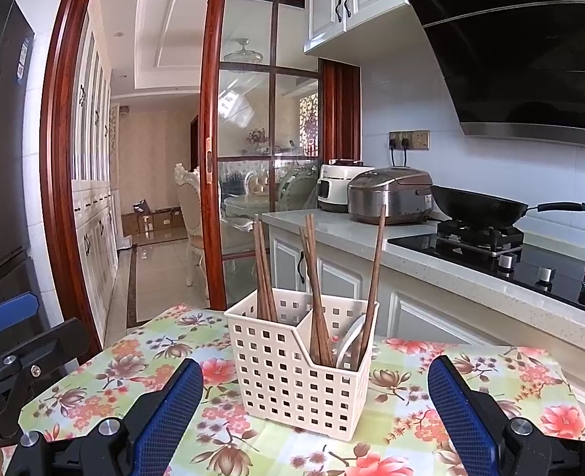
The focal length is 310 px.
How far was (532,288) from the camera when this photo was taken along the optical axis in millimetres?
482

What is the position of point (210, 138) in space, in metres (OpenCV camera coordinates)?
(-0.391, -0.477, 1.417)

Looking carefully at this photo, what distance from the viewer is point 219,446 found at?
0.977ft

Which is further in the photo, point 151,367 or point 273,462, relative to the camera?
point 151,367

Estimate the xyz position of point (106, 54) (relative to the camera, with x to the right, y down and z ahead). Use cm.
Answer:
(-191.8, -194.1, 241.2)

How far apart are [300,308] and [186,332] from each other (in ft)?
1.01

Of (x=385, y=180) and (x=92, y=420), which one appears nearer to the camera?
(x=92, y=420)

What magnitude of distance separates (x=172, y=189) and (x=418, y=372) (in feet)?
19.81

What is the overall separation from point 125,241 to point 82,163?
116.76 inches

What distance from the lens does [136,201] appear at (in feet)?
17.57

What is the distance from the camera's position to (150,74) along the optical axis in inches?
155.52

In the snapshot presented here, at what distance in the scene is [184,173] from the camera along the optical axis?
241.3 cm

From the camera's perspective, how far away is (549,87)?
613 millimetres

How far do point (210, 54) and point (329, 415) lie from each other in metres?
1.57

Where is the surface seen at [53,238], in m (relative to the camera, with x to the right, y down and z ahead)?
(-1.046, -0.037, 1.090)

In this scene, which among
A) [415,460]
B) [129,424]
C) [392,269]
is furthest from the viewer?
[392,269]

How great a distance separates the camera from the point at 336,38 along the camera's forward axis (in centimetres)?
121.9

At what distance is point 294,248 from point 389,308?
0.56 m

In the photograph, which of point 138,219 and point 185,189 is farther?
point 138,219

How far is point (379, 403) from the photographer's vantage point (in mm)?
363

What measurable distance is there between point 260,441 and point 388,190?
38.05 inches

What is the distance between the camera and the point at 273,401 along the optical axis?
32.9 cm

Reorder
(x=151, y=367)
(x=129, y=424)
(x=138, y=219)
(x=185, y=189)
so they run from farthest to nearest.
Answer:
(x=138, y=219)
(x=185, y=189)
(x=151, y=367)
(x=129, y=424)
